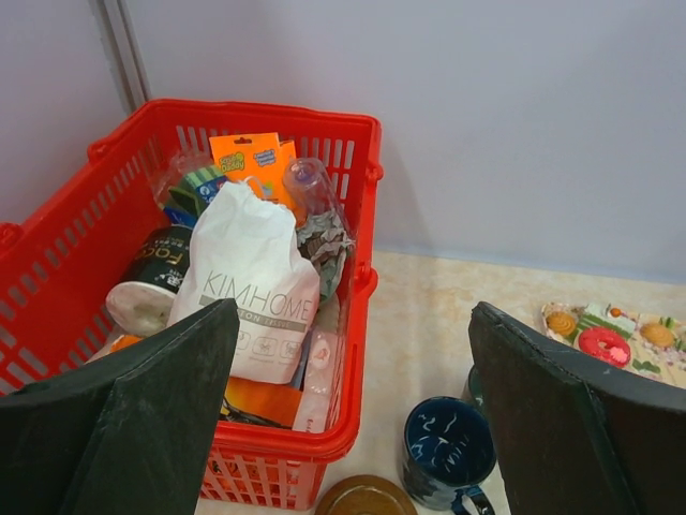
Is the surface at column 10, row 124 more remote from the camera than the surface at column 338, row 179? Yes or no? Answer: No
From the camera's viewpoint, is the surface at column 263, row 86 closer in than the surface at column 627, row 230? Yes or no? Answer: Yes
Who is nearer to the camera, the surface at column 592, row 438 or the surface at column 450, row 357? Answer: The surface at column 592, row 438
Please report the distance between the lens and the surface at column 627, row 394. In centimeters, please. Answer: ~7.0 cm
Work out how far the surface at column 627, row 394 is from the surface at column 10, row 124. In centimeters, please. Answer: ~52.9 cm
